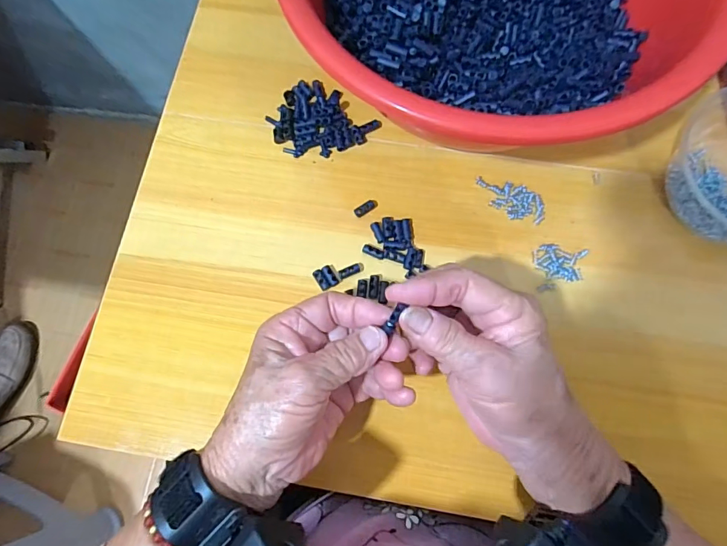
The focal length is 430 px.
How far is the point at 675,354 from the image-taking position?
1.134 feet

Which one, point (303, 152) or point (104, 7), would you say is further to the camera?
point (104, 7)

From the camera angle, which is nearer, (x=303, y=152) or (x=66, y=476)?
(x=303, y=152)

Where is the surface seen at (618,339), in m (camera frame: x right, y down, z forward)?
(0.208, 0.054, 0.349)

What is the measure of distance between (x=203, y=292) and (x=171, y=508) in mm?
180

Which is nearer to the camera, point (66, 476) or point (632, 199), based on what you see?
point (632, 199)

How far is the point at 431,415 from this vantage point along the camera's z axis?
337 millimetres

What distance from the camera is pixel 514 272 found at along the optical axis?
36.5 cm

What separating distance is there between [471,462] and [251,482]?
6.77 inches

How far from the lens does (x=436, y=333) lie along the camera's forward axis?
25.7cm

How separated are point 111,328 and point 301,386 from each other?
21.6 cm

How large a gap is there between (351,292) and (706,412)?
295mm

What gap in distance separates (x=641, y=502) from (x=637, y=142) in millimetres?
305

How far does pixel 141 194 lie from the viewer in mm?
393

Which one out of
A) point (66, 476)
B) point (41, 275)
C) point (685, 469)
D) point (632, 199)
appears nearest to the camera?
point (685, 469)

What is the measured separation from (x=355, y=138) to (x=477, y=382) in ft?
0.83

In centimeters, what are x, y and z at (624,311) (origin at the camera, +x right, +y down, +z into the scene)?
(21.4, 3.2, 35.2)

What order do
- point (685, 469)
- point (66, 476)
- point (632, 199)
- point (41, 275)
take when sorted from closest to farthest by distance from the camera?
point (685, 469)
point (632, 199)
point (66, 476)
point (41, 275)

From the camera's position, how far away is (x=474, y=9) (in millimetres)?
377

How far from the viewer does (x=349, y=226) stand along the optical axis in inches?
14.83

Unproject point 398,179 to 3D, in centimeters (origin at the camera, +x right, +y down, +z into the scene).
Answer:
(3.1, -8.5, 38.8)

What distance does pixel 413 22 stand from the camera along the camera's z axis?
341mm

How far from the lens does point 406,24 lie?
0.34m
